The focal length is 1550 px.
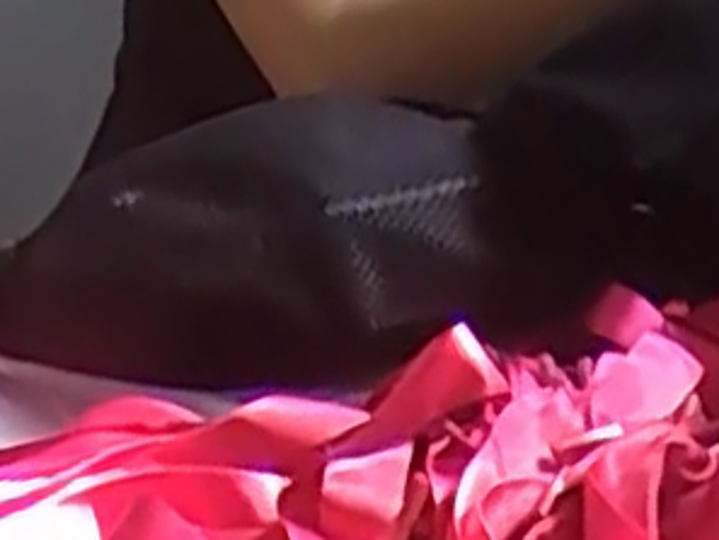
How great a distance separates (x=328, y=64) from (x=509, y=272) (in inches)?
10.53

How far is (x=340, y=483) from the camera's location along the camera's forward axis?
395mm

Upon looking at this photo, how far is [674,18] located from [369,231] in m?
0.14

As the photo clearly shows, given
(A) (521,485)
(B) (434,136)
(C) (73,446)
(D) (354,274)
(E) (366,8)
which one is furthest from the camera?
(E) (366,8)

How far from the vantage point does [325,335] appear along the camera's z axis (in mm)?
543

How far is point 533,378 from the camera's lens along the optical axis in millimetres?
441

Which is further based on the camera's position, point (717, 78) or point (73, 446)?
point (717, 78)

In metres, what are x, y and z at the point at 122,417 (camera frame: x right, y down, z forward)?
(-0.070, 0.043, 0.453)

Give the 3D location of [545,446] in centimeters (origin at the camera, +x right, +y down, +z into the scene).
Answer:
(4.9, 4.7, 41.2)

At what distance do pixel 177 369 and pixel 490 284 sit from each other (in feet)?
0.40

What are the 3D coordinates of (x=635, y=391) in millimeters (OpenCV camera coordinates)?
(77, 34, 436)

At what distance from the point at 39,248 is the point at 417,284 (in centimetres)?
15.7

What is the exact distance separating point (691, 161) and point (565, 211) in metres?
0.05

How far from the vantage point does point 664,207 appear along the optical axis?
22.93 inches

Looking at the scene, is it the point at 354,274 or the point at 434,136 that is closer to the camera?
the point at 354,274

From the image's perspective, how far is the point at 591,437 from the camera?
1.372 ft

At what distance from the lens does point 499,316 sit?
1.898ft

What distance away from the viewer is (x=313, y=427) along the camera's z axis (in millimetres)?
453

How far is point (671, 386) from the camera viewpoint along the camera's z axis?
0.44m

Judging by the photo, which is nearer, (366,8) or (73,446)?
(73,446)

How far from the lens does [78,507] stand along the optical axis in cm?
41.4

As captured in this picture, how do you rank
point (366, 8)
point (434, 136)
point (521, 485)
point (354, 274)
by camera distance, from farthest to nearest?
point (366, 8)
point (434, 136)
point (354, 274)
point (521, 485)

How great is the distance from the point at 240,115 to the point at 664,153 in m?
0.17
